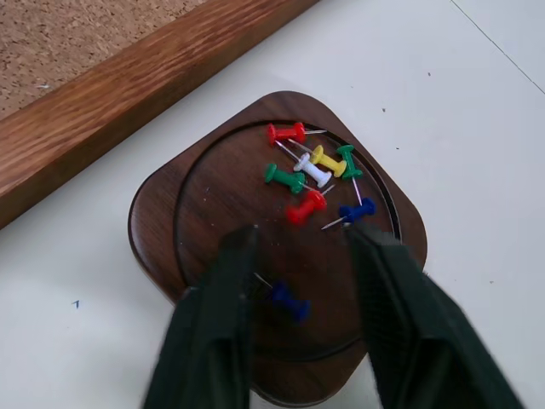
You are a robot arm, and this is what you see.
### Please report the distance between the lens and the tray at pixel (161, 221). (in cm) Leave out the unit.
10.5

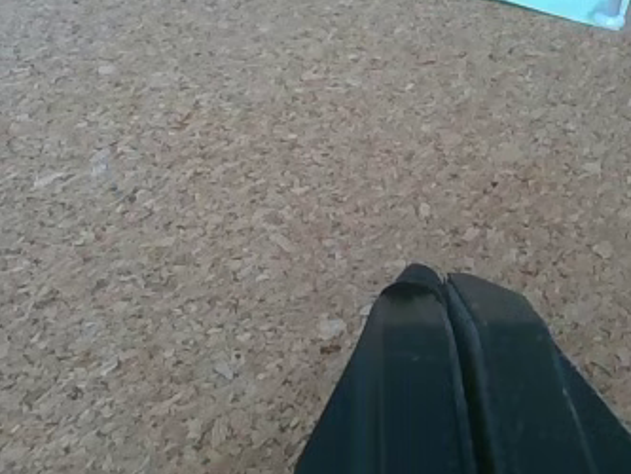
### Please report the distance between the lens and the spot at pixel (162, 152). (in cm) Leave out the unit.
14.3

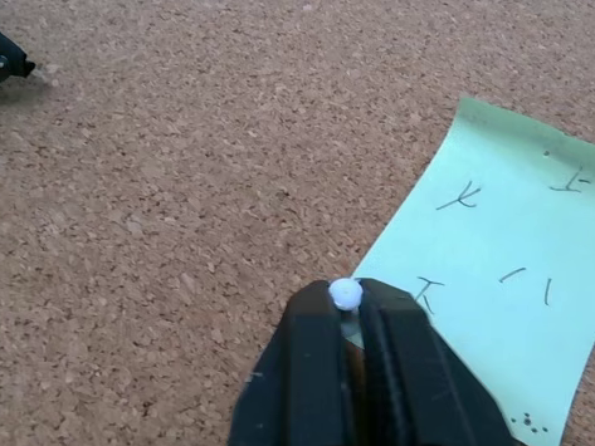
### Please report the distance between the lens and the spot at pixel (63, 62). (in cm) Leave out the unit.
15.0

